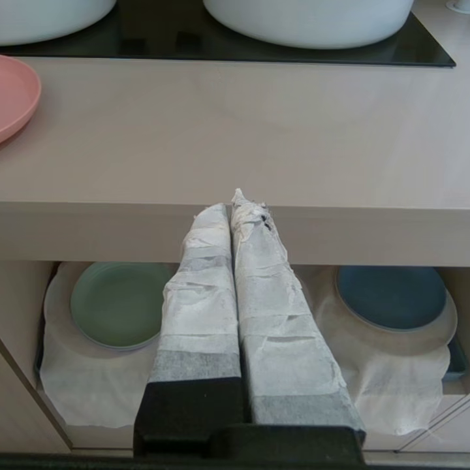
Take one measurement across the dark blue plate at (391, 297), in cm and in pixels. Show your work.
True span ≈ 19.5 cm
Edges: (341, 297), (446, 299)
Span in pixels = √((446 - 341)² + (299 - 297)²) = 105 px
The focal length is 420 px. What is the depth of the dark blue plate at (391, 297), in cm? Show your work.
Distance from the camera = focal length × true span / span in pixels = 420 × 19.5 / 105 = 78.0 cm
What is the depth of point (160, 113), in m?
0.48
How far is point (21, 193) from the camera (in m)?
0.39
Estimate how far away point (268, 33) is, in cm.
57.7
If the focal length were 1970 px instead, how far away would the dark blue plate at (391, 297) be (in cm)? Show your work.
Distance from the camera = focal length × true span / span in pixels = 1970 × 19.5 / 105 = 365.9 cm
